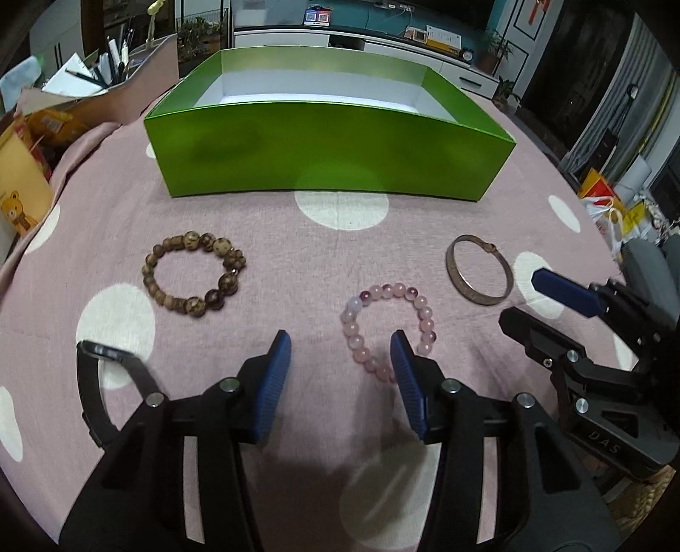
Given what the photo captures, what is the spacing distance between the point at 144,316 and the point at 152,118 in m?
0.12

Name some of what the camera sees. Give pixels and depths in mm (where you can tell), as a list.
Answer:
- tablecloth (238,238): 161 mm
- pink bracelet (389,327)
- bangle (478,270)
- bead bracelet (194,272)
- box (332,153): 164 mm

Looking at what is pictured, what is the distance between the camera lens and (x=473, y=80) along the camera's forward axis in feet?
4.87

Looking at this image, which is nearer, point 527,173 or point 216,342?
point 216,342

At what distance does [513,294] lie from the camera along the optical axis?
0.17 meters

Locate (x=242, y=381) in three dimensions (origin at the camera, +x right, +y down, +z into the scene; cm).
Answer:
(-3.5, 4.0, 8.2)

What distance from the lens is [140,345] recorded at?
0.11 m

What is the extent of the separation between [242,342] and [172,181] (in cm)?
13.0

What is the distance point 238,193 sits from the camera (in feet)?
0.60

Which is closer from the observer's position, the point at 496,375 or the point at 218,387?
the point at 218,387

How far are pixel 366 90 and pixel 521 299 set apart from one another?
313 mm

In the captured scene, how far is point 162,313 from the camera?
0.13 metres

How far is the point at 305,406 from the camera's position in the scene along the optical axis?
11.6 cm

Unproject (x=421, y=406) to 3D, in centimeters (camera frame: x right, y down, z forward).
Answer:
(2.6, 4.4, 7.2)

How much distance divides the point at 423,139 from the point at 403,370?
14.7 cm

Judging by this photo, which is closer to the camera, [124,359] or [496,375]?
[124,359]

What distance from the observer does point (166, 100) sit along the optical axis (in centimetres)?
12.9

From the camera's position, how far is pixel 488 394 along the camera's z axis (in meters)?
0.13
